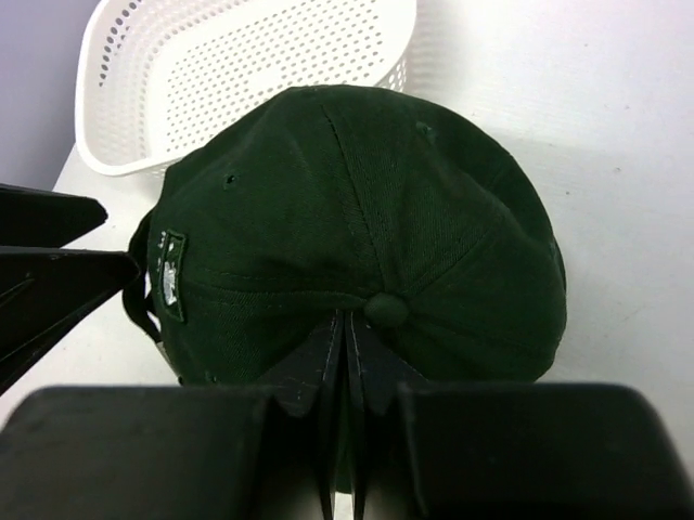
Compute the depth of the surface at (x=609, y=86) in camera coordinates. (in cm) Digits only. 34.3
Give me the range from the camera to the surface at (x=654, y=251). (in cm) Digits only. 30.8
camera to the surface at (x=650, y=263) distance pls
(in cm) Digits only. 30.7
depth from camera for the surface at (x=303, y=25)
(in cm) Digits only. 46.5
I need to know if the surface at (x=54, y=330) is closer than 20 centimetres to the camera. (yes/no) Yes.
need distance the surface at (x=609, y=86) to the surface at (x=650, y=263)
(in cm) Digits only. 14.9
